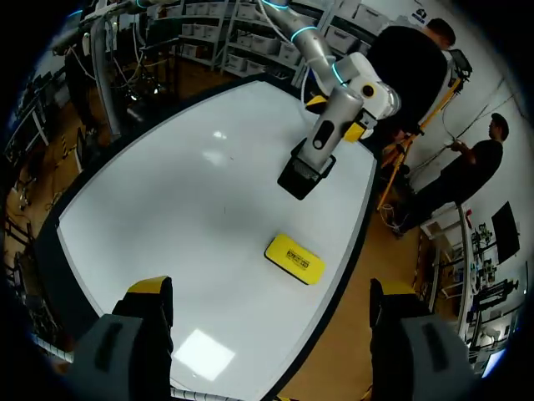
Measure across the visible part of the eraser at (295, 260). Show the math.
Physical size ~ 5.3 cm
Endpoints: (287, 272), (304, 247)
Size in the image = sqrt((304 - 287)**2 + (272 - 247)**2) = 30 px
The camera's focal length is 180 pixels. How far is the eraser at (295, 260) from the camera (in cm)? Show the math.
Depth = focal length * physical size / size in the image = 180 * 5.3 / 30 = 31.8 cm
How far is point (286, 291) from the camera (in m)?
0.289
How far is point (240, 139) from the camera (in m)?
0.423
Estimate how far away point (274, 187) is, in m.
0.383
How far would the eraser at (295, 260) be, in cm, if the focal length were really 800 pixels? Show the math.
Depth = focal length * physical size / size in the image = 800 * 5.3 / 30 = 141.3 cm
